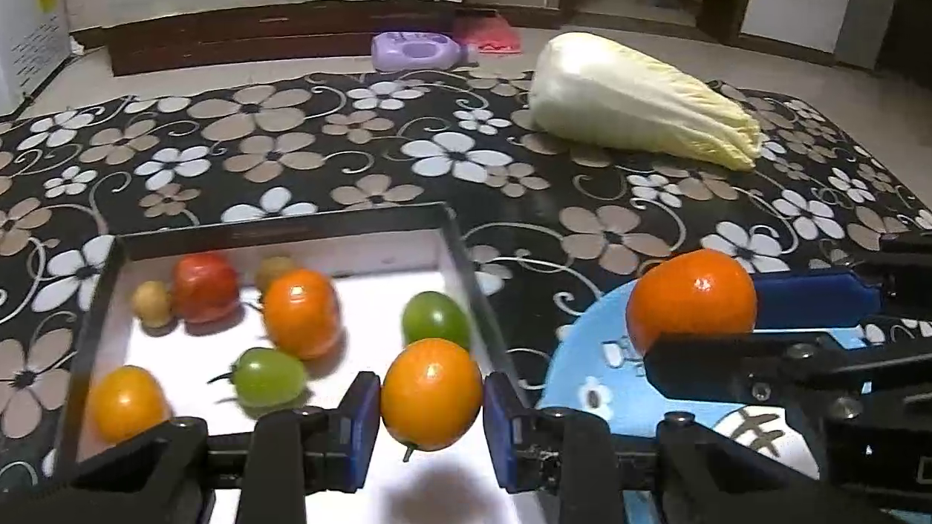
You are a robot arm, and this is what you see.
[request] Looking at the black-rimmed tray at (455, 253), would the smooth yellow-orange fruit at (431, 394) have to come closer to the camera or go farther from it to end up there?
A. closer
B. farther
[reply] B
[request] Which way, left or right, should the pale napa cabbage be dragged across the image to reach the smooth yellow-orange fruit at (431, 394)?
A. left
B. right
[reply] A
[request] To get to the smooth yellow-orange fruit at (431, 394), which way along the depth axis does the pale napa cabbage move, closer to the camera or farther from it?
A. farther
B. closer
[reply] B
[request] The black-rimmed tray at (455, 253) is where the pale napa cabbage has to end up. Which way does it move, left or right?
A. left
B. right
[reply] A
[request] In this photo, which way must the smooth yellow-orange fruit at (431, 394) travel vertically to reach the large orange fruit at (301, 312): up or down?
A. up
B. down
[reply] A
